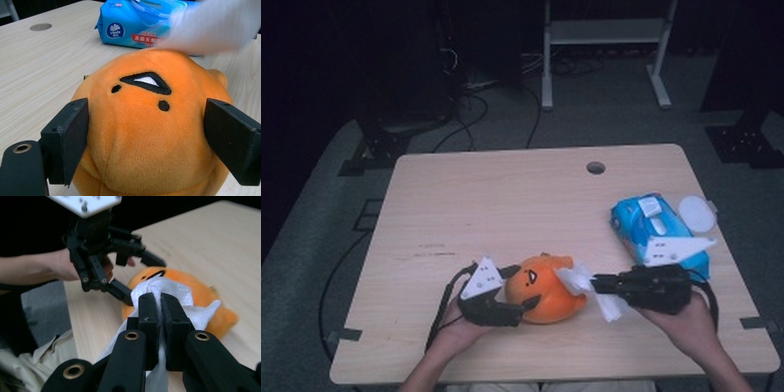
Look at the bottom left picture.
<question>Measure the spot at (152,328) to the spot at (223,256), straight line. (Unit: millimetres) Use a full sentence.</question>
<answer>As the crow flies, the spot at (152,328) to the spot at (223,256) is 387 mm.</answer>
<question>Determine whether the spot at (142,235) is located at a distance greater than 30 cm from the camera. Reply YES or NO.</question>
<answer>YES</answer>
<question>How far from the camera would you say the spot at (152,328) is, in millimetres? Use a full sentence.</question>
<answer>The distance between the lens and the spot at (152,328) is 74 mm.</answer>
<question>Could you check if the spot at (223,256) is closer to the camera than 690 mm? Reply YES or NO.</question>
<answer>YES</answer>
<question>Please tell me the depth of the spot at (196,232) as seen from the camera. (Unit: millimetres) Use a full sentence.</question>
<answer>Along the camera's viewing axis, the spot at (196,232) is 492 mm out.</answer>
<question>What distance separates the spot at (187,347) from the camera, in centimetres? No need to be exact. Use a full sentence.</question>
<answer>Measured from the camera, the spot at (187,347) is 7 cm away.</answer>
